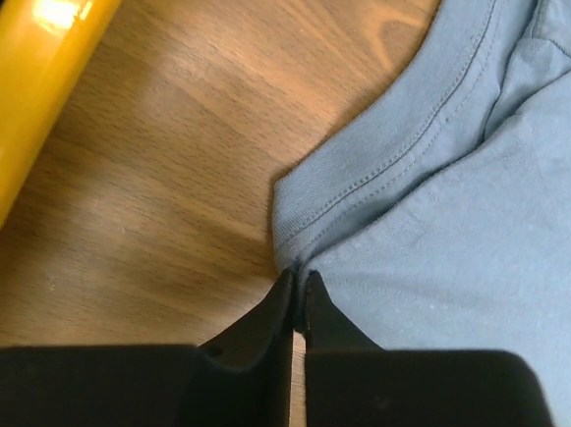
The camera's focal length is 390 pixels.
Fingertips to the cloth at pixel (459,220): how far? -> about 0.077 m
